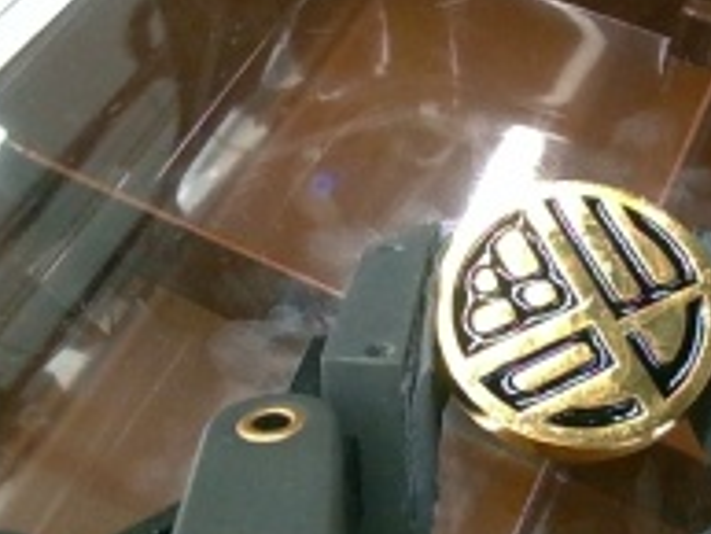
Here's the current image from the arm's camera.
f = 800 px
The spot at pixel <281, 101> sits 22.6 centimetres from the camera.
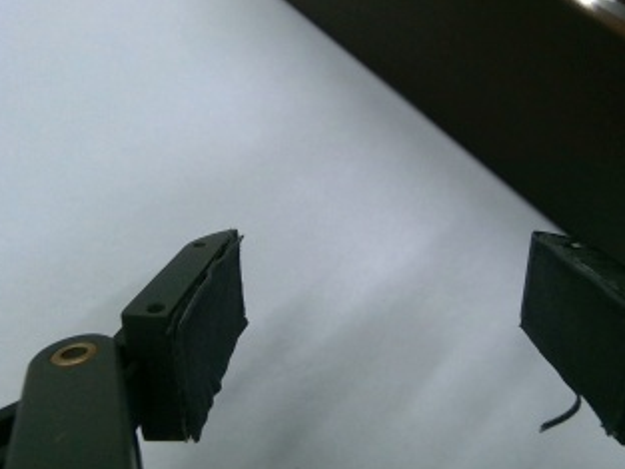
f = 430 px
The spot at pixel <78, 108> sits 19.4 centimetres from the camera.
